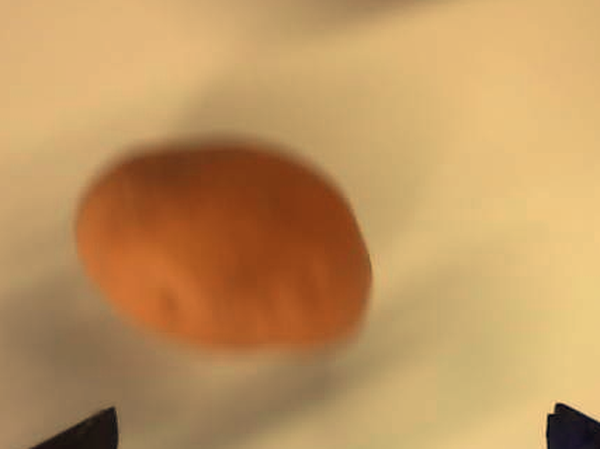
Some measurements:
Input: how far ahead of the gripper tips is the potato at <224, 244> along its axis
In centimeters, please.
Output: Looks like 4.8 centimetres.
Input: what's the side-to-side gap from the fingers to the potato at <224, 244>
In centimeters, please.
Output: About 2.9 centimetres left, I think.
